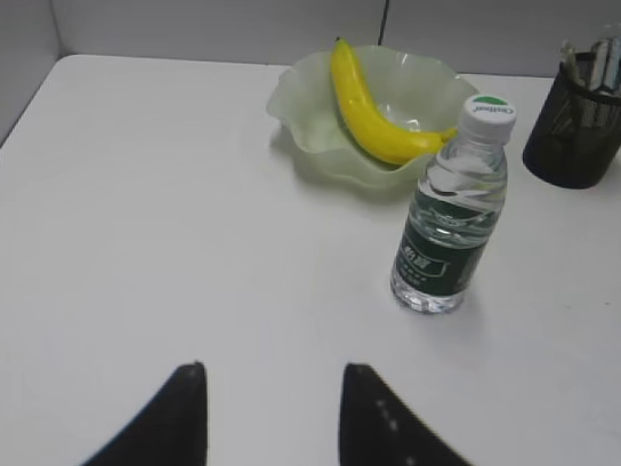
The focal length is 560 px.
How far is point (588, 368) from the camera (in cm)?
41.2
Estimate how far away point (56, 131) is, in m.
0.60
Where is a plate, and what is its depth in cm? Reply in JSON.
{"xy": [320, 120], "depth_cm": 60.9}
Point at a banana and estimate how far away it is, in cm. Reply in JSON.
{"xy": [369, 103], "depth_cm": 57.2}
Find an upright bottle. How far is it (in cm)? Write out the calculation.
Pixel: (451, 218)
Edge pixels: (416, 188), (498, 220)
Apparent size = √((498 − 416)² + (220 − 188)²) = 88 px
Physical size ≈ 5.7 cm
Depth = focal length × physical size ÷ apparent size = 560 × 5.7 ÷ 88 = 36.3 cm
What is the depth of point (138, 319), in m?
0.43
